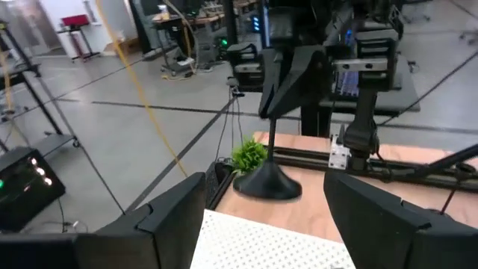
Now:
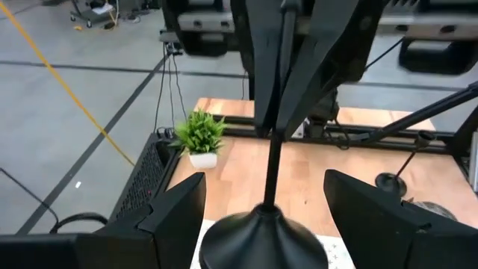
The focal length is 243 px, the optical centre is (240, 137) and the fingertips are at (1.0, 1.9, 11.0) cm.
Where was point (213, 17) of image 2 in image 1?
[253, 65]
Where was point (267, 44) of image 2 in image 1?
[269, 80]
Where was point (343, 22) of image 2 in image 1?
[304, 65]
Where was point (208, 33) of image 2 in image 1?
[252, 73]
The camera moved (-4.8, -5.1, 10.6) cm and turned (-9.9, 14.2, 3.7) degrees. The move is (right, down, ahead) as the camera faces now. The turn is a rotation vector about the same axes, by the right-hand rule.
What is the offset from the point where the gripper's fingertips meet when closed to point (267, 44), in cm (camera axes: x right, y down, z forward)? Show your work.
Match in image 1: (269, 80)
Lens distortion: small
With the camera's turn undone = (269, 80) rotated by (9.9, -14.2, -3.7) degrees = (203, 33)
Shift in x = 203 - 267 = -64 px
Pixels from centre = 203 - 240 = -37 px
Depth = (focal length * move right - pixels from centre * move ahead) / shift = (243 * (-4.8) - (-37) * 10.6) / (-64) = (-1166.4 - (-392.2)) / (-64) = -774.2 / (-64) = 12.1 cm
Right of the camera = (x - centre x) * depth / focal length = (267 - 240) * 12.1 / 243 = 1.3 cm
Down from the camera = (y - centre y) * depth / focal length = (44 - 137) * 12.1 / 243 = -4.6 cm
From the fingertips = (right, down, depth) - fingertips = (1.3, -4.6, 12.1) - (1.0, 1.9, 11.0) = (0.3, -6.5, 1.1) cm
If I closed now, would that point be between the fingertips? no
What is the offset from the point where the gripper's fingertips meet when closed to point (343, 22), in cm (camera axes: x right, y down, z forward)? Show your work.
Match in image 1: (304, 65)
Lens distortion: small
With the camera's turn undone = (304, 65) rotated by (9.9, -14.2, -3.7) degrees = (238, 17)
Shift in x = 238 - 343 = -105 px
Pixels from centre = 238 - 240 = -2 px
Depth = (focal length * move right - pixels from centre * move ahead) / shift = (243 * (-4.8) - (-2) * 10.6) / (-105) = (-1166.4 - (-21.2)) / (-105) = -1145.2 / (-105) = 10.9 cm
Right of the camera = (x - centre x) * depth / focal length = (343 - 240) * 10.9 / 243 = 4.6 cm
Down from the camera = (y - centre y) * depth / focal length = (22 - 137) * 10.9 / 243 = -5.2 cm
From the fingertips = (right, down, depth) - fingertips = (4.6, -5.2, 10.9) - (1.0, 1.9, 11.0) = (3.6, -7.1, -0.1) cm
If I closed now, would that point be between the fingertips? no
